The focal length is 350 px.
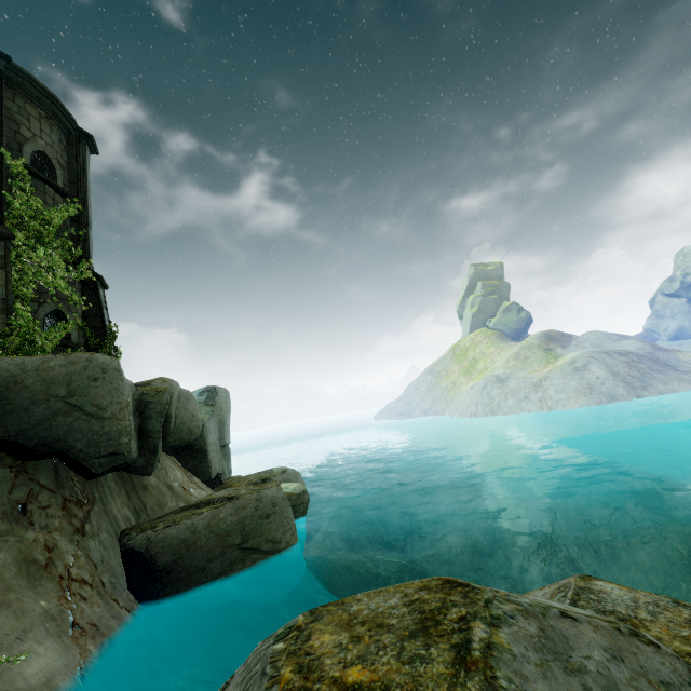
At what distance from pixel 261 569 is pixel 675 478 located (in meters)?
24.5

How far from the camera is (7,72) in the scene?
33.5 ft

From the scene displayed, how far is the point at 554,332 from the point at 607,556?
2899cm

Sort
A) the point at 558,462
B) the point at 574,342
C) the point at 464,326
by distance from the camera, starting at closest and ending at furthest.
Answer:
the point at 558,462, the point at 574,342, the point at 464,326

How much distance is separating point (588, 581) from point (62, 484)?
31.0ft

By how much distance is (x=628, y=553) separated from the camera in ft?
56.0

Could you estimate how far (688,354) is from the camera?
32781mm

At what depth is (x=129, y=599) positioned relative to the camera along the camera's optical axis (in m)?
6.81

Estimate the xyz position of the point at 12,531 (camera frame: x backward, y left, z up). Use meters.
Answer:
(-6.16, 5.94, -3.32)

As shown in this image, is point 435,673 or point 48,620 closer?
point 435,673

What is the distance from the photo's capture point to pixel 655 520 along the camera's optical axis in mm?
17297

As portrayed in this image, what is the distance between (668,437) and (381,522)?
20109mm

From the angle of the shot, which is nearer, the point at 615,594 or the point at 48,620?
the point at 615,594

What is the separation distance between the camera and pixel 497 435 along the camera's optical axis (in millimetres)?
31359

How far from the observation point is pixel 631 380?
2841cm

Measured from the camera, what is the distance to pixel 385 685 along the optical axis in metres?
1.30

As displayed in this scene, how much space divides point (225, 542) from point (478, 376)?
44452 millimetres

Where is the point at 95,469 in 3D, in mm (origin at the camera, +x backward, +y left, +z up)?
(-7391, 5347, -2644)

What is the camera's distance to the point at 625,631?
185 centimetres

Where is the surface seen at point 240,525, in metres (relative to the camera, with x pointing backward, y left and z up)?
(-7.86, 2.39, -4.09)

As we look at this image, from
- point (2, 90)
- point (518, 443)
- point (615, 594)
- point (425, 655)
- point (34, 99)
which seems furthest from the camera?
point (518, 443)

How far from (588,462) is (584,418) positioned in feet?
17.2

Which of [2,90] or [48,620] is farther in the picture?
[2,90]
